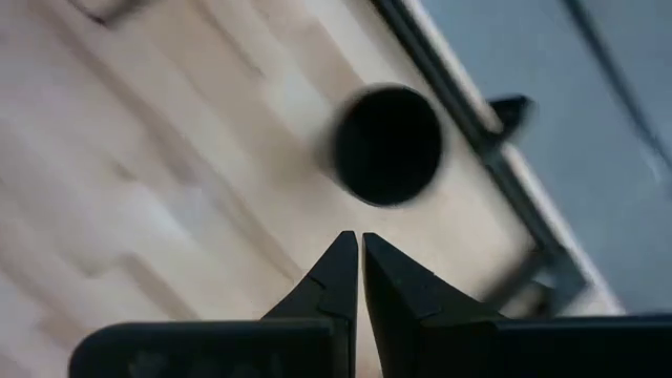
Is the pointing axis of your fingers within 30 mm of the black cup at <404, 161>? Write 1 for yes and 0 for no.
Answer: 0
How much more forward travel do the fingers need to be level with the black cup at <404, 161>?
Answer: Estimated 141 mm.
